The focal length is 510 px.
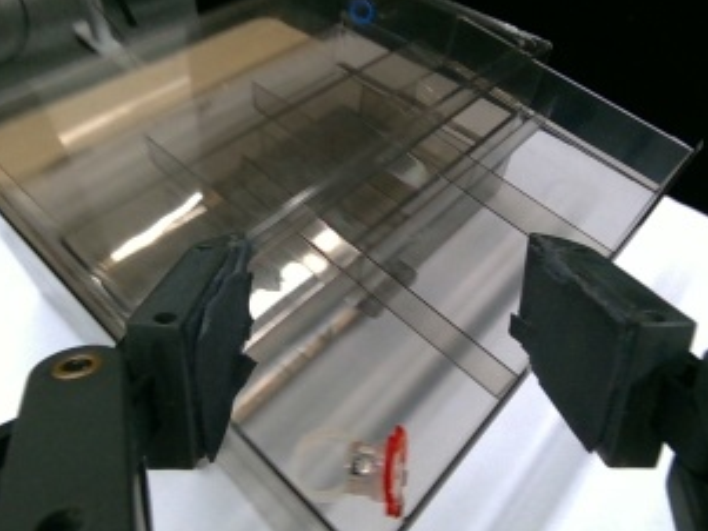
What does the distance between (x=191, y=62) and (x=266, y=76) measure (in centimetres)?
4.9

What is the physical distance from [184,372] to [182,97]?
213 millimetres

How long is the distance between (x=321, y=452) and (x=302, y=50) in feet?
0.72

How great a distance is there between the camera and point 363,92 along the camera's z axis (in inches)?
9.89

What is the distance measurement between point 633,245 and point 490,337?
0.12 metres

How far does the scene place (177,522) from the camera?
0.20 meters

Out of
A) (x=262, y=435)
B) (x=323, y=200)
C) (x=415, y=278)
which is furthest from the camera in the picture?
(x=415, y=278)

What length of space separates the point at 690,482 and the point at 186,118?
0.26 m

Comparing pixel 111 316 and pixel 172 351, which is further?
pixel 111 316

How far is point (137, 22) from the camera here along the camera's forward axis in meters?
1.76

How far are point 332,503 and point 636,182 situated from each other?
20.1cm

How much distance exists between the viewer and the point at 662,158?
23.2 cm

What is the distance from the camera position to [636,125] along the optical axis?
235 millimetres

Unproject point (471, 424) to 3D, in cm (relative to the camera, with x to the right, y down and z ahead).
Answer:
(5.4, 7.3, 23.4)

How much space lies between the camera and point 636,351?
0.07 meters

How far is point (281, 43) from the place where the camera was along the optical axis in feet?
0.92

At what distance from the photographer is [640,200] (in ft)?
0.79

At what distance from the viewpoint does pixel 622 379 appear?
0.08m

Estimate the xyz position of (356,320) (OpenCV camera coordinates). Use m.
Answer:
(0.001, 0.028, 0.264)

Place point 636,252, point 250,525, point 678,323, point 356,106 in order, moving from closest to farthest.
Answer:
1. point 678,323
2. point 250,525
3. point 356,106
4. point 636,252

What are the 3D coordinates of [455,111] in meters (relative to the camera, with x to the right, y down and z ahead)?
(0.041, -0.063, 0.208)

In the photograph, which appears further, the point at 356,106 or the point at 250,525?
the point at 356,106

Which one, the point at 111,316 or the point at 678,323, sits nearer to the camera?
the point at 678,323
